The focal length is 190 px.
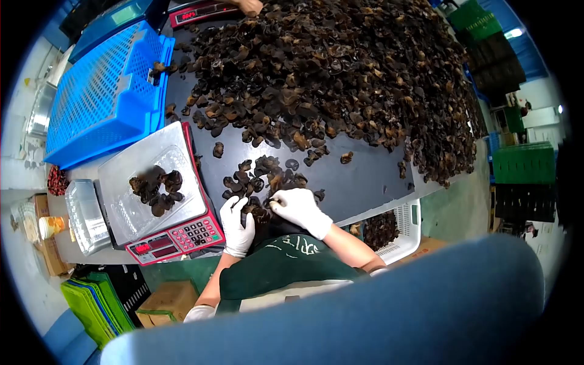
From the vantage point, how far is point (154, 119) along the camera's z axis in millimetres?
422

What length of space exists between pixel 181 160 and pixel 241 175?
0.16 metres

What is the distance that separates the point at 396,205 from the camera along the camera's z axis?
56.0 cm

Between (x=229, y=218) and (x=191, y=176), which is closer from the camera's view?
(x=191, y=176)

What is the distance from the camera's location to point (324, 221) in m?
0.40

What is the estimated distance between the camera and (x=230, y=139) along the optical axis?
0.48 metres

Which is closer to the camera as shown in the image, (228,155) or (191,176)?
(191,176)

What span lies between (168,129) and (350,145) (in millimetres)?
493

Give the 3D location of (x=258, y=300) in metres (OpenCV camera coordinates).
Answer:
(-0.038, 0.163, 0.226)

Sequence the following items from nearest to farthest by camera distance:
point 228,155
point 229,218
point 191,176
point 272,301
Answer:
point 272,301 < point 191,176 < point 229,218 < point 228,155

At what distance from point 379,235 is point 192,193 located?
98.7 centimetres

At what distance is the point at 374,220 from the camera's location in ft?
3.18

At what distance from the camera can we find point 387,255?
0.87 metres

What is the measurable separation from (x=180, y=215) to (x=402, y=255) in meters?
1.04

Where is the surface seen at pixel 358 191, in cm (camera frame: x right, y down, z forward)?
(22.0, 1.8, 53.3)

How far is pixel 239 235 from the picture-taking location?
1.301 ft

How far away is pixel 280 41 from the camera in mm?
353

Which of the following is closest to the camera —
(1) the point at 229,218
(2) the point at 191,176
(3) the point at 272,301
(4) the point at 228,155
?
(3) the point at 272,301

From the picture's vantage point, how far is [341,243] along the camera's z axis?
15.06 inches

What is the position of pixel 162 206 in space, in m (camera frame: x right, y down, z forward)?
(-0.257, 0.045, 0.328)

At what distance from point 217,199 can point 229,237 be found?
0.12 meters

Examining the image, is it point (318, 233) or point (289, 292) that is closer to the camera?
point (289, 292)

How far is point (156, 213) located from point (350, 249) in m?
0.43
